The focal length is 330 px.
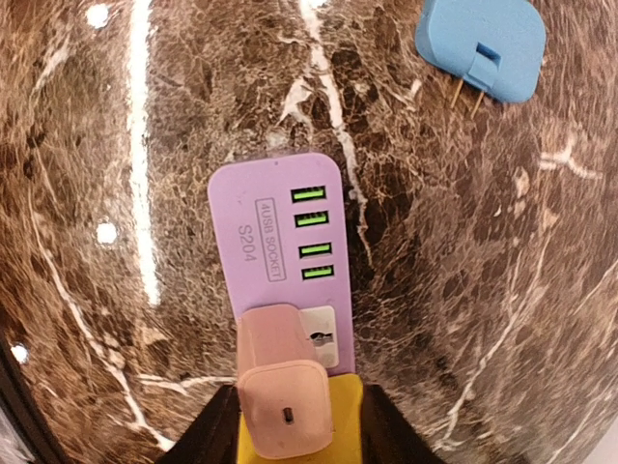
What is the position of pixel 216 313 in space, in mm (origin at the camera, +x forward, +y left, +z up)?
(165, 43, -42)

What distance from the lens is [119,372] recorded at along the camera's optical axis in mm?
174

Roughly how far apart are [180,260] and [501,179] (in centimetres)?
17.2

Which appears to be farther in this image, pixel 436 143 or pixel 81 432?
pixel 81 432

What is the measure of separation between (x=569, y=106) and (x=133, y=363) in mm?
305

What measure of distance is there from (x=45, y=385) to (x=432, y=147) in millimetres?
294

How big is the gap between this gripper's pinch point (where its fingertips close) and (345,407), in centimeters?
4.0

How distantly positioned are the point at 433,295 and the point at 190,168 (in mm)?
141

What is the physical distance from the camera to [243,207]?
0.12 m

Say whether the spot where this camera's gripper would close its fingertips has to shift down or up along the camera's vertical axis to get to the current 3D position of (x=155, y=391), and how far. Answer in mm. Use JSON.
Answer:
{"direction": "down", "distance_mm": 49}

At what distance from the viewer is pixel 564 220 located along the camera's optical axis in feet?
0.54

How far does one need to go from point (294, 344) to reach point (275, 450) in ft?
0.12

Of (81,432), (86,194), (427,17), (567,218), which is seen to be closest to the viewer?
(427,17)

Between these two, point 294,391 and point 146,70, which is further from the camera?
point 146,70

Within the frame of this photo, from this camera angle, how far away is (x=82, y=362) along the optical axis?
170 millimetres

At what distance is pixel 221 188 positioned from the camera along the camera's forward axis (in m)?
0.12

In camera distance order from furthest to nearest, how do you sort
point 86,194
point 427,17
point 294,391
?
point 86,194 > point 427,17 > point 294,391

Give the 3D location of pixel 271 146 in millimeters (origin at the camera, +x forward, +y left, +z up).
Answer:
(141, 12, 38)

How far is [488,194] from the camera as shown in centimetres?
15.6

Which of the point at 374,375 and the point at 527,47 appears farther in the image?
the point at 374,375

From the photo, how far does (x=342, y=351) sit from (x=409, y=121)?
109 millimetres

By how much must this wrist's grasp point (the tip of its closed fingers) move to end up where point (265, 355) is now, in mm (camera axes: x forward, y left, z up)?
(1, 11, 15)

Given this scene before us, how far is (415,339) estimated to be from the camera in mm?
180

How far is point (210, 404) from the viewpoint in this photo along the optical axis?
78mm

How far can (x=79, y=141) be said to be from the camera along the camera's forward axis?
13.2 cm

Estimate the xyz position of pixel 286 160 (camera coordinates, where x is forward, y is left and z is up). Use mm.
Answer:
(113, 5, 25)

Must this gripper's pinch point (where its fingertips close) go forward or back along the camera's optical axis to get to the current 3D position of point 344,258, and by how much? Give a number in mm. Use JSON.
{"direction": "forward", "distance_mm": 33}
